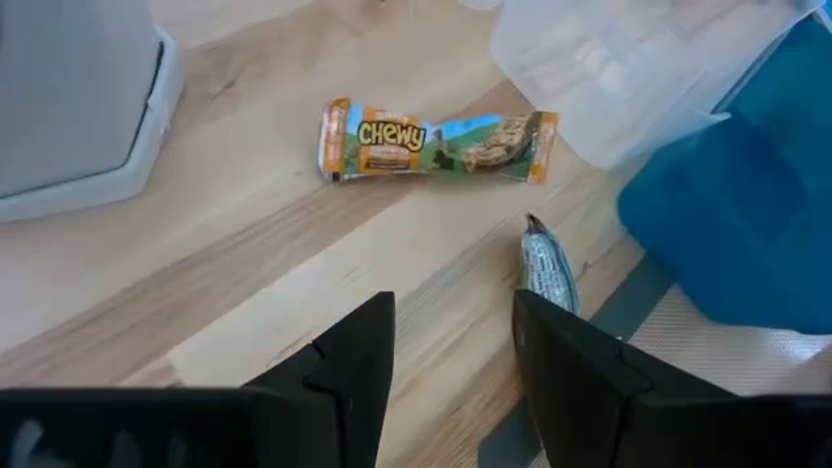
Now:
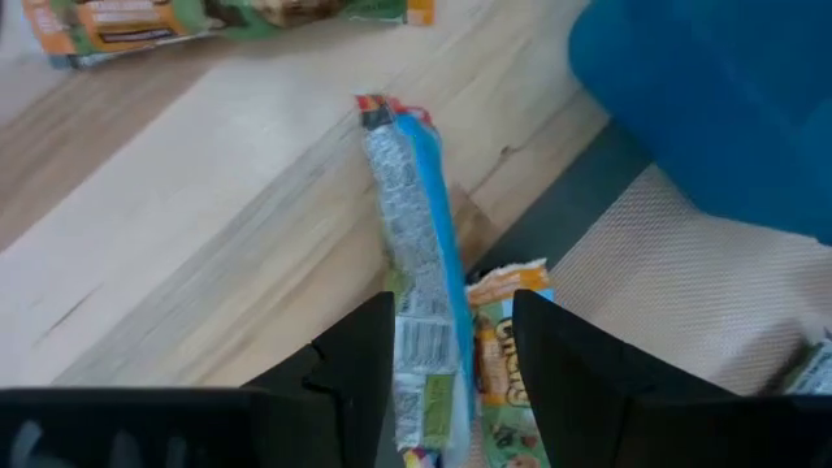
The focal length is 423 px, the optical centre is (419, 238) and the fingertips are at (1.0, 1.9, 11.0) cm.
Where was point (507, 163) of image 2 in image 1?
[587, 273]
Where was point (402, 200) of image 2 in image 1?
[548, 280]
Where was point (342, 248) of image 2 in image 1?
[486, 318]
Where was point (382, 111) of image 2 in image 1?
[536, 226]
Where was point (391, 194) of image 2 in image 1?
[541, 275]
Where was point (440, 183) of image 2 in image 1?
[566, 274]
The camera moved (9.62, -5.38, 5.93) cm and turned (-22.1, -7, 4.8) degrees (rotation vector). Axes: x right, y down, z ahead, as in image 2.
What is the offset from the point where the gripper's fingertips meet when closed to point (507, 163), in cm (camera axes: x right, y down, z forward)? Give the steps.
Match in image 1: (587, 273)
Lens distortion: small
Corrected for the turn = (587, 273) rotated by (22.1, 7, -4.8) degrees = (657, 84)
Shift in x = 657 - 507 = 150 px
Pixels from centre = 657 - 419 = 238 px
Depth = (focal length * move right - pixels from centre * move ahead) / shift = (423 * 9.62 - 238 * 5.93) / 150 = (4069.26 - 1411.34) / 150 = 2657.92 / 150 = 17.7 cm
Right of the camera = (x - centre x) * depth / focal length = (507 - 419) * 17.7 / 423 = 3.7 cm
Down from the camera = (y - centre y) * depth / focal length = (163 - 238) * 17.7 / 423 = -3.1 cm
From the fingertips = (right, down, depth) - fingertips = (3.7, -3.1, 17.7) - (1.0, 1.9, 11.0) = (2.7, -5.0, 6.7) cm
Between the fingers? no
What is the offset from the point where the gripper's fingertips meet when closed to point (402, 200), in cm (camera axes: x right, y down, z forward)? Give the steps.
Match in image 1: (548, 280)
Lens distortion: small
Corrected for the turn = (548, 280) rotated by (22.1, 7, -4.8) degrees = (611, 97)
Shift in x = 611 - 402 = 209 px
Pixels from centre = 611 - 419 = 192 px
Depth = (focal length * move right - pixels from centre * move ahead) / shift = (423 * 9.62 - 192 * 5.93) / 209 = (4069.26 - 1138.56) / 209 = 2930.7 / 209 = 14.0 cm
Right of the camera = (x - centre x) * depth / focal length = (402 - 419) * 14.0 / 423 = -0.6 cm
Down from the camera = (y - centre y) * depth / focal length = (200 - 238) * 14.0 / 423 = -1.3 cm
From the fingertips = (right, down, depth) - fingertips = (-0.6, -1.3, 14.0) - (1.0, 1.9, 11.0) = (-1.6, -3.2, 3.0) cm
Between the fingers? no
